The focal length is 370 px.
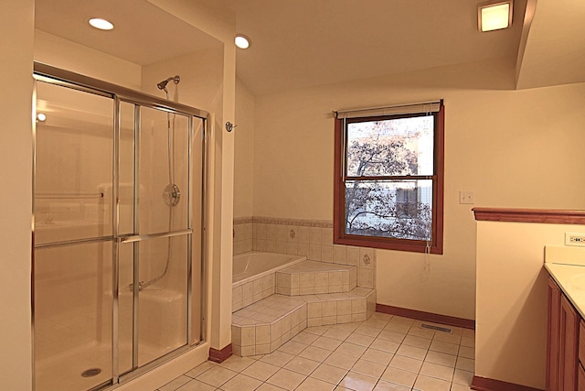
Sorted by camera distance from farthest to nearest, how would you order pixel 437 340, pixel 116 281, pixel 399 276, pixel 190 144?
pixel 399 276 > pixel 437 340 > pixel 190 144 > pixel 116 281

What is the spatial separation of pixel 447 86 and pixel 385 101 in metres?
0.58

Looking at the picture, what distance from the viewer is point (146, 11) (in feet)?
7.09

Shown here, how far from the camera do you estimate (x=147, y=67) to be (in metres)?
2.96

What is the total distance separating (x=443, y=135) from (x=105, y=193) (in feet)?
9.32

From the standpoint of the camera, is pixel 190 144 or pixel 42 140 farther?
pixel 190 144

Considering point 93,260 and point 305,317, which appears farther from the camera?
point 305,317

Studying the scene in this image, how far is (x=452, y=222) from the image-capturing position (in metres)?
3.41

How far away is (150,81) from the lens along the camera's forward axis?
2949 mm

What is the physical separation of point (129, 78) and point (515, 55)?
10.3ft

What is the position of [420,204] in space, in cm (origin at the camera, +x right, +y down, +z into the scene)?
(124, 9, 359)

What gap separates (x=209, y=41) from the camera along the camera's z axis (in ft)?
8.48

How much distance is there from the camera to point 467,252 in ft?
11.0

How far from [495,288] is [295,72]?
2.73 metres

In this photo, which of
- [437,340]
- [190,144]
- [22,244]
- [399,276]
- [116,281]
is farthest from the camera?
[399,276]

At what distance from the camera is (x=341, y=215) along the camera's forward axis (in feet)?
13.1

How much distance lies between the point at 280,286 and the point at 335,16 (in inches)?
94.8

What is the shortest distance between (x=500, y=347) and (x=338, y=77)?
277cm

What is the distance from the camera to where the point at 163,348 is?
8.08 ft

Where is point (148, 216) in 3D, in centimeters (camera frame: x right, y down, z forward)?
(-91, 13, 235)

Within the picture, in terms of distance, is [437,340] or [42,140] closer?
[42,140]

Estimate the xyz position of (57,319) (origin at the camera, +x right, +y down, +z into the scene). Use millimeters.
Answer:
(-1462, 766, 2312)

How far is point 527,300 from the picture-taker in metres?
2.20
